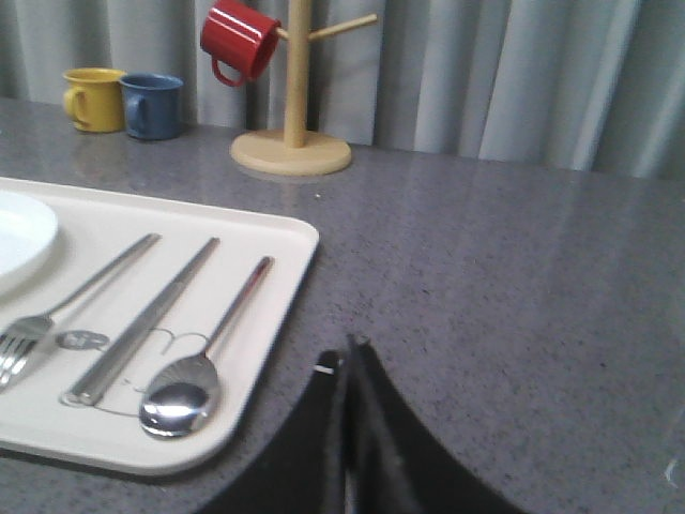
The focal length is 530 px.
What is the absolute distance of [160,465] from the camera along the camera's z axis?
23.4 centimetres

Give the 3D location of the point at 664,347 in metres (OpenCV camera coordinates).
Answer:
(0.221, 0.070, 0.361)

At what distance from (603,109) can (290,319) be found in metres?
0.512

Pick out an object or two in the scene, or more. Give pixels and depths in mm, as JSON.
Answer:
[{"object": "fork", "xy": [43, 320], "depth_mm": 310}]

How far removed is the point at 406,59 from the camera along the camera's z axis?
0.684 m

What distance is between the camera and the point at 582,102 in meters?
0.659

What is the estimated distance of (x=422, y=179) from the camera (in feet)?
2.020

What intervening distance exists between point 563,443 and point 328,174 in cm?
39.7

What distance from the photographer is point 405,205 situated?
544 millimetres

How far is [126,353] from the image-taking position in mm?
309

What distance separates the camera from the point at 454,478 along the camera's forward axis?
0.220 feet

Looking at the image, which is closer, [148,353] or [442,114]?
[148,353]

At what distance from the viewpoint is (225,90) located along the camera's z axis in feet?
2.353

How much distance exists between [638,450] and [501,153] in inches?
18.81

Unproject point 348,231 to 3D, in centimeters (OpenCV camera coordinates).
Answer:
(0.8, -1.2, 47.9)

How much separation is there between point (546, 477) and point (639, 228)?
0.366 metres

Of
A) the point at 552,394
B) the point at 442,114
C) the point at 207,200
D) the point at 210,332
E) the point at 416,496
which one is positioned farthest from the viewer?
the point at 442,114

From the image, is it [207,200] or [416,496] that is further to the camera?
[207,200]
